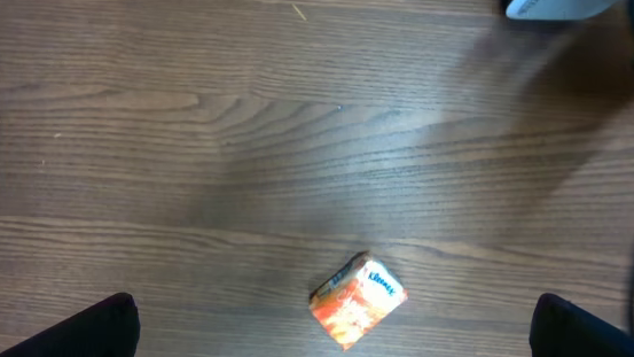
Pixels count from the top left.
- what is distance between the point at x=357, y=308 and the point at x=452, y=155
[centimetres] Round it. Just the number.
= 16
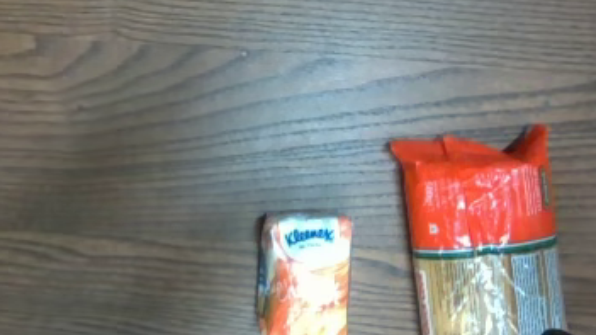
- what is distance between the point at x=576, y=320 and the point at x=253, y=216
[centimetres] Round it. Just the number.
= 22
